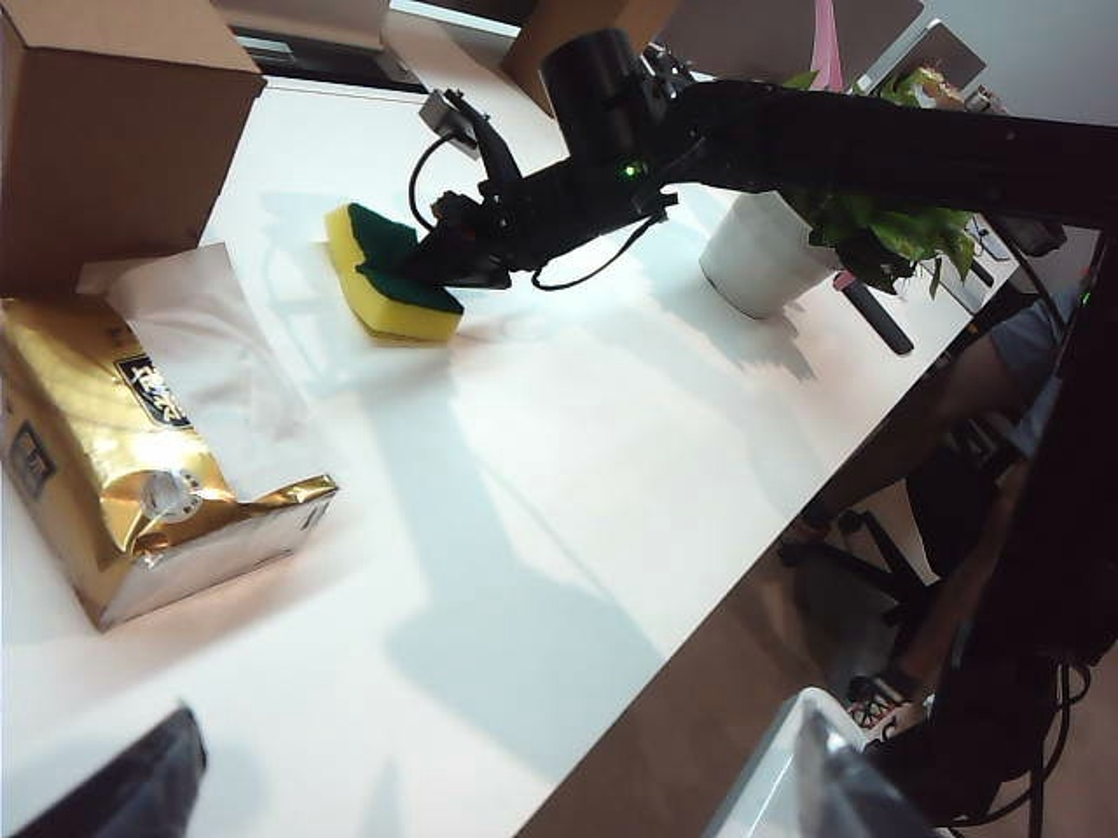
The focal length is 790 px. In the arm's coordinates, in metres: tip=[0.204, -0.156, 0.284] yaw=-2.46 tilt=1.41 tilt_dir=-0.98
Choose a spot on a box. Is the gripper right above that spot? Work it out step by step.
Box: at (126, 95)
Spot straight below the gripper: below the image
Error right in the image: about -0.137 m
Error up in the image: about 0.257 m
Image right, in the arm's axes = (cos(yaw), sin(yaw)) = (cos(-2.46), sin(-2.46)) = (-0.777, -0.630)
Image up, in the arm's axes = (-sin(yaw), cos(yaw)) = (0.630, -0.777)
Move = error right * image right + error up * image up = -0.137 * (-0.777, -0.630) + 0.257 * (0.630, -0.777) = (0.268, -0.113) m
Goal = tip + move = (0.204, -0.156) + (0.268, -0.113) = (0.472, -0.269) m
Length of the move = sqrt(0.268^2 + (-0.113)^2) = 0.291 m
Lined up (within 0.02 m)? 0.291 >= 0.02, so no
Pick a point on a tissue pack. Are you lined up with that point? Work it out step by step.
Tissue pack: at (126, 493)
Spot straight below the gripper: below the image
Error right in the image: about -0.078 m
Error up in the image: about 0.170 m
Image right, in the arm's axes = (cos(yaw), sin(yaw)) = (cos(-2.46), sin(-2.46)) = (-0.777, -0.630)
Image up, in the arm's axes = (-sin(yaw), cos(yaw)) = (0.630, -0.777)
Move = error right * image right + error up * image up = -0.078 * (-0.777, -0.630) + 0.170 * (0.630, -0.777) = (0.168, -0.083) m
Goal = tip + move = (0.204, -0.156) + (0.168, -0.083) = (0.372, -0.239) m
Length of the move = sqrt(0.168^2 + (-0.083)^2) = 0.187 m
Lined up (within 0.02 m)? 0.187 >= 0.02, so no
